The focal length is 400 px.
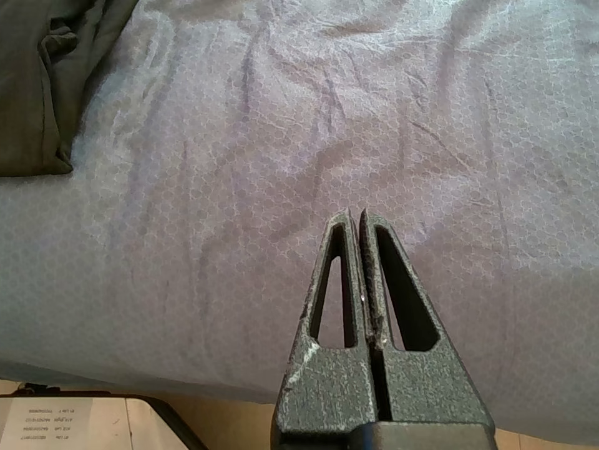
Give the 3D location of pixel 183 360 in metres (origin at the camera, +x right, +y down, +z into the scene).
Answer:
(-0.069, 0.081, 0.244)

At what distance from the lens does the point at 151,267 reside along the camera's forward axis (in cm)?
25.2

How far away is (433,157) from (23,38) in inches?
12.03

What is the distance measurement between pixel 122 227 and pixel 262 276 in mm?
98

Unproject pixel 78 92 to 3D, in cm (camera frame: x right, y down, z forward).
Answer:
(-16.0, -9.5, 29.9)

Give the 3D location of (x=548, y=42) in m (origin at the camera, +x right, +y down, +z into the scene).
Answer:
(0.202, -0.148, 0.314)

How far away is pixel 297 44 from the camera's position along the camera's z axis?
0.322 m

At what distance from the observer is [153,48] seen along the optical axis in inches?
12.82

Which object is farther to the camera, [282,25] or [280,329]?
[282,25]

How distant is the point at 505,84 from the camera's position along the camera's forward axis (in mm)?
292

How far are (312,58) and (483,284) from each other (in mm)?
210

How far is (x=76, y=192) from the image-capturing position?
273 millimetres

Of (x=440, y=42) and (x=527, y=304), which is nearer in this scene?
(x=527, y=304)

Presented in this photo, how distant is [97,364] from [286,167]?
0.173 meters

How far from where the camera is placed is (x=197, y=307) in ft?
0.791

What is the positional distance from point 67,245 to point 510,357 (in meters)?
0.273

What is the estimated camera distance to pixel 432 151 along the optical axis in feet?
0.876

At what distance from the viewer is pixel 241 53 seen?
321 mm

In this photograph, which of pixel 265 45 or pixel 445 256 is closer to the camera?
pixel 445 256

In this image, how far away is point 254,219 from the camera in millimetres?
258

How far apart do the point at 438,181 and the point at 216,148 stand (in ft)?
0.497
